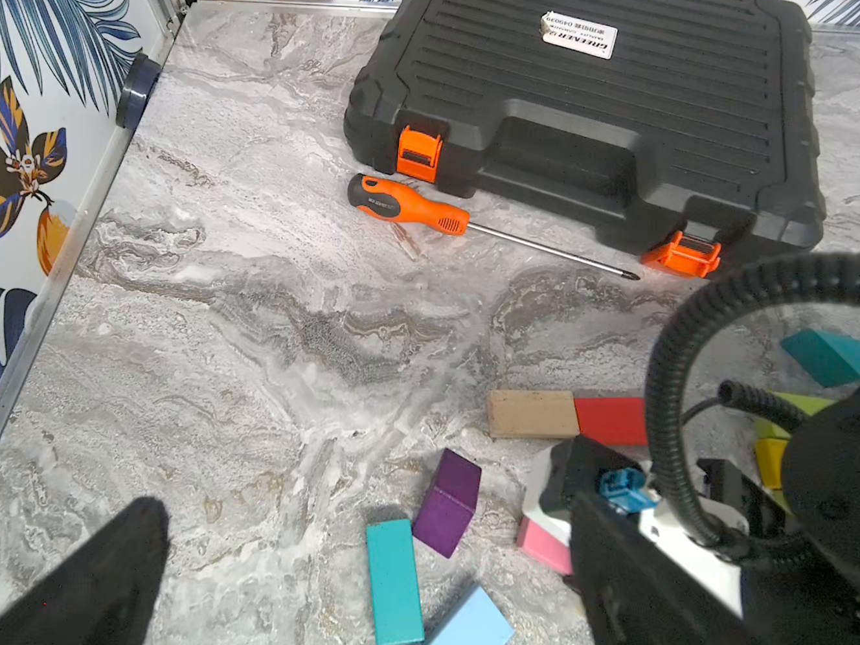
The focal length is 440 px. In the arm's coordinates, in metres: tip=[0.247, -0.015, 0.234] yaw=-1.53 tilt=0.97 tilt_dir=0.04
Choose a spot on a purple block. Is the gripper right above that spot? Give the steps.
Purple block: at (449, 506)
Spot straight below the gripper: (369, 530)
Gap right in the image ≈ 0.052 m
Gap up in the image ≈ 0.013 m
Image right, in the arm's axes = (cos(yaw), sin(yaw)) = (cos(-1.53), sin(-1.53)) = (0.041, -0.999)
Image up, in the arm's axes = (-sin(yaw), cos(yaw)) = (0.999, 0.041)
Move = gap right · image right + gap up · image up = 0.052 · (0.041, -0.999) + 0.013 · (0.999, 0.041) = (0.015, -0.051) m
Target = tip + move = (0.247, -0.015) + (0.015, -0.051) = (0.262, -0.066) m
Length of the move = √(0.015² + (-0.051)²) = 0.053 m
Lined up (within 0.02 m)? 0.053 ≥ 0.02, so no
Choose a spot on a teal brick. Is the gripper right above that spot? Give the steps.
Teal brick: at (388, 539)
Spot straight below the gripper: (369, 530)
Gap right in the image ≈ 0.012 m
Gap up in the image ≈ -0.004 m
Image right, in the arm's axes = (cos(yaw), sin(yaw)) = (cos(-1.53), sin(-1.53)) = (0.041, -0.999)
Image up, in the arm's axes = (-sin(yaw), cos(yaw)) = (0.999, 0.041)
Move = gap right · image right + gap up · image up = 0.012 · (0.041, -0.999) + (-0.004) · (0.999, 0.041) = (-0.004, -0.012) m
Target = tip + move = (0.247, -0.015) + (-0.004, -0.012) = (0.243, -0.027) m
Length of the move = √((-0.004)² + (-0.012)²) = 0.013 m
Lined up (within 0.02 m)? 0.013 < 0.02, so yes
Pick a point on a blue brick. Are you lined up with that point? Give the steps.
Blue brick: at (471, 636)
Spot straight below the gripper: (369, 530)
Gap right in the image ≈ 0.060 m
Gap up in the image ≈ -0.052 m
Image right, in the arm's axes = (cos(yaw), sin(yaw)) = (cos(-1.53), sin(-1.53)) = (0.041, -0.999)
Image up, in the arm's axes = (-sin(yaw), cos(yaw)) = (0.999, 0.041)
Move = gap right · image right + gap up · image up = 0.060 · (0.041, -0.999) + (-0.052) · (0.999, 0.041) = (-0.049, -0.062) m
Target = tip + move = (0.247, -0.015) + (-0.049, -0.062) = (0.198, -0.077) m
Length of the move = √((-0.049)² + (-0.062)²) = 0.079 m
Lined up (within 0.02 m)? 0.079 ≥ 0.02, so no
